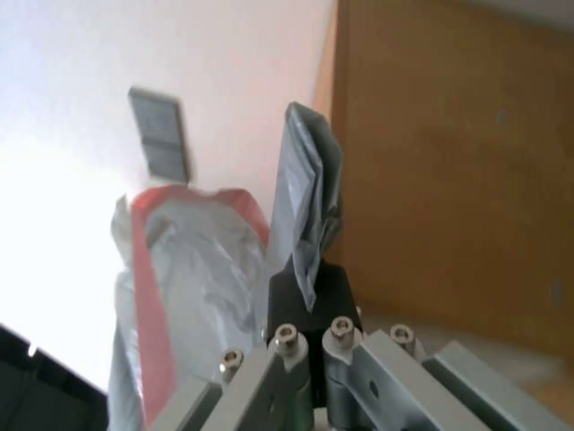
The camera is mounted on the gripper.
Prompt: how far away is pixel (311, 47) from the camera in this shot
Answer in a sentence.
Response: I'd say 40.9 centimeters.

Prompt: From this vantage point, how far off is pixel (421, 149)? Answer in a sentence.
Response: It's 22.0 centimeters away.

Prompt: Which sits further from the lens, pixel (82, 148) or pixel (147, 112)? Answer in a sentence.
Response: My answer is pixel (82, 148).

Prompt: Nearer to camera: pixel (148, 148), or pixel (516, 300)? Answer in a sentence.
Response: Pixel (516, 300) is the nearer one.

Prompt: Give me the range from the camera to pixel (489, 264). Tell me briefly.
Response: Somewhere near 18.5 centimeters.

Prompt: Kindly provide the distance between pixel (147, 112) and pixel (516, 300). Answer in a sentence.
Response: My estimate is 57.3 centimeters.

